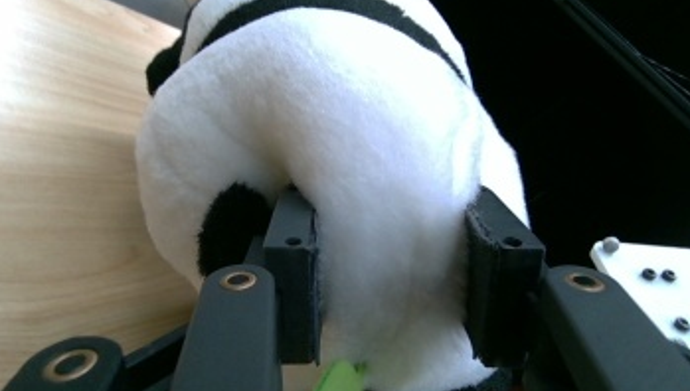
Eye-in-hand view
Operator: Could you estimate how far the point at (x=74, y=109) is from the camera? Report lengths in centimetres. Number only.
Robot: 25.5
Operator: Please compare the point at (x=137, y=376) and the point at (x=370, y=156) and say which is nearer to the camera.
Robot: point at (x=137, y=376)
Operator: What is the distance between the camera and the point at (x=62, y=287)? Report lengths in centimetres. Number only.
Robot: 18.4
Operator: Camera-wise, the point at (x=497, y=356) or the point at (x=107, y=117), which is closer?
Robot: point at (x=497, y=356)
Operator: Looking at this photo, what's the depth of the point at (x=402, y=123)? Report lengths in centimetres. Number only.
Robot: 9.0
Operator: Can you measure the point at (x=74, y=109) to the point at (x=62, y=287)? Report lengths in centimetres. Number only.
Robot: 12.3
